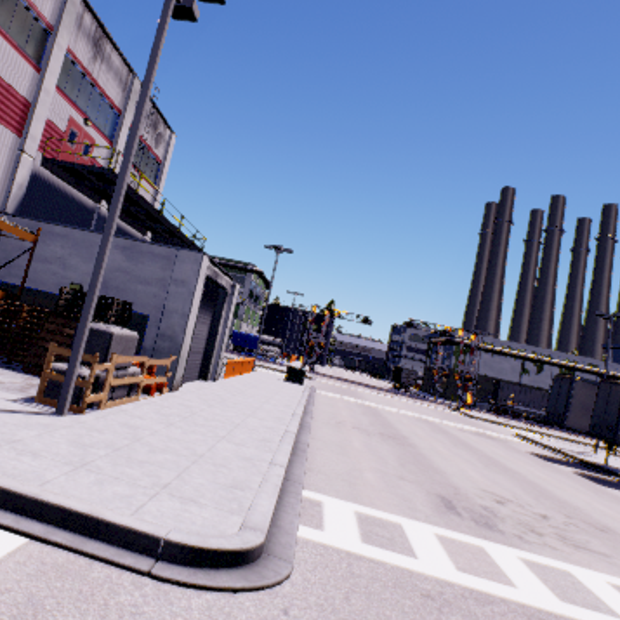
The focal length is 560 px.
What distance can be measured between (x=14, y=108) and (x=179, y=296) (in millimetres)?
9524

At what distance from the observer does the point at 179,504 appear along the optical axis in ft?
25.0

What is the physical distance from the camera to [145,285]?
1930 centimetres

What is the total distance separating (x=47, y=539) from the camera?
5.93 metres

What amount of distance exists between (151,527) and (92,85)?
77.6ft

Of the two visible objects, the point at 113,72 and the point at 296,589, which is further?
the point at 113,72

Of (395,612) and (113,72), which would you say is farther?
(113,72)

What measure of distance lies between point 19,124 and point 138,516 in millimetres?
18175

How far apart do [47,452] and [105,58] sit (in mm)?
22597

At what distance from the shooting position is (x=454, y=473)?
18906mm

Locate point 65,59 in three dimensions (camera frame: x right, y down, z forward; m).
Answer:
(-10.51, -10.72, 21.43)

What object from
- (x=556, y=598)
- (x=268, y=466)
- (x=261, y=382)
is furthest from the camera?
(x=261, y=382)

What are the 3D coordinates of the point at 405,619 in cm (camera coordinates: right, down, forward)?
(96, 337, 685)

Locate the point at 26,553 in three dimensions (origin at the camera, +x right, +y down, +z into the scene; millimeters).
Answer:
(-2928, 2469, 5615)

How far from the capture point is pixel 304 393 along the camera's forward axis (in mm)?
33194

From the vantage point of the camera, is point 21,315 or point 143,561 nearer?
point 143,561

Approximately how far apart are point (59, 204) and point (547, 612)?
22795 millimetres

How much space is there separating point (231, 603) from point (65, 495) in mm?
2365

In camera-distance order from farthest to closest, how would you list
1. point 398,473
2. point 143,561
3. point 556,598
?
point 398,473 > point 556,598 > point 143,561

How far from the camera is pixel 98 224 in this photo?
2771 centimetres

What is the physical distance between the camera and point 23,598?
4826mm

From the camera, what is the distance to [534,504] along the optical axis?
16.9 m

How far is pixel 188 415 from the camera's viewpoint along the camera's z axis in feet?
49.1
